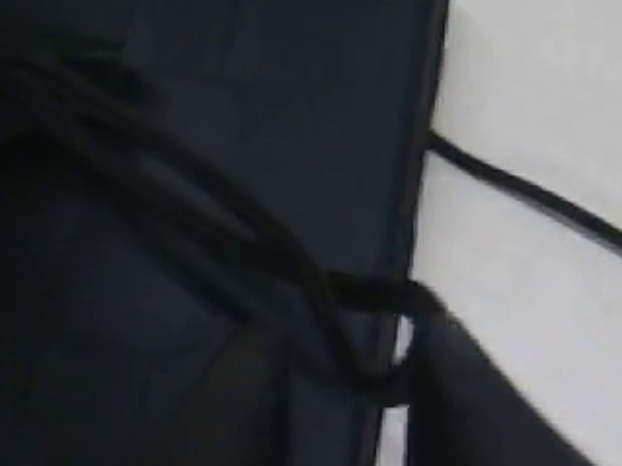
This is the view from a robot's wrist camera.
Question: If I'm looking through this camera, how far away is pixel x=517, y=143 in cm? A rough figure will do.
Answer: I'd estimate 40 cm.

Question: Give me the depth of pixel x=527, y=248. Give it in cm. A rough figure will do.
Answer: Looks like 39 cm.

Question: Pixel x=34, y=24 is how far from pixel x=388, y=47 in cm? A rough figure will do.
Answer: Approximately 13 cm.

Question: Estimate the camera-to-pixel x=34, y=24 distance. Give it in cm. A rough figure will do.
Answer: 34 cm from the camera.

